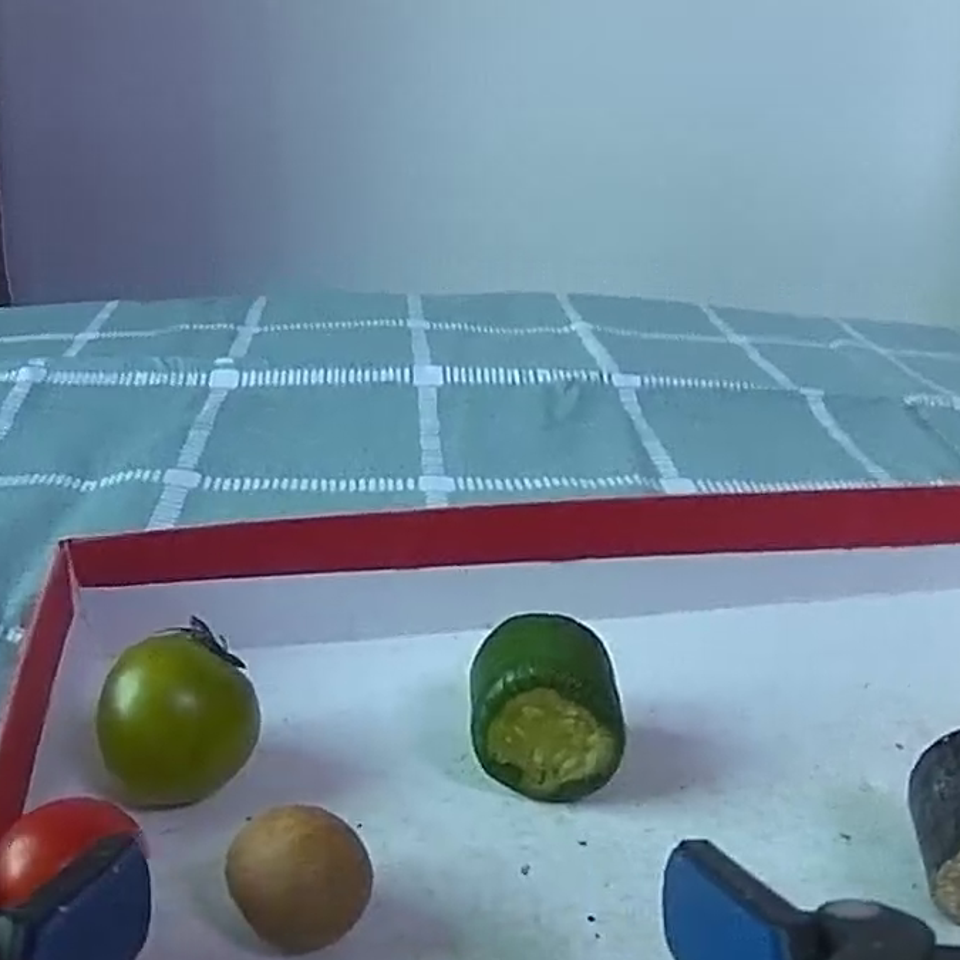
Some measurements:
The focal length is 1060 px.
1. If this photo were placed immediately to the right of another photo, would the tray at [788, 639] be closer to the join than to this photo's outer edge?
no
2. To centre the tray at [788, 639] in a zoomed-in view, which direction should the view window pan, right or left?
right
